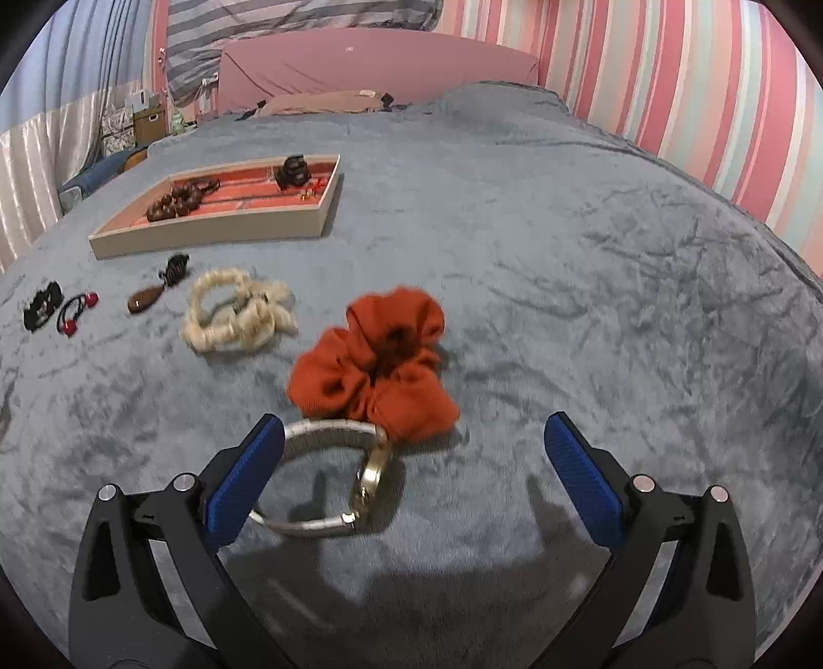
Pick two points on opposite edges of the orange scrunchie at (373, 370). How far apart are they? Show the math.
Physical size ≈ 8.4 cm
Edges: (289, 383), (438, 359)
Size in pixels = √((438 - 289)² + (383 - 359)²) = 151 px
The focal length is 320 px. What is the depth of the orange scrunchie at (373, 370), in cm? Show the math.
Distance = focal length × physical size / size in pixels = 320 × 8.4 / 151 = 17.8 cm
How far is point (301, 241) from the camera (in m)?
0.300
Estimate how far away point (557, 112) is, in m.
1.178
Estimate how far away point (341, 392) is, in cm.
15.1
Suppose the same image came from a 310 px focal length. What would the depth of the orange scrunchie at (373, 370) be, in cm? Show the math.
Distance = focal length × physical size / size in pixels = 310 × 8.4 / 151 = 17.2 cm
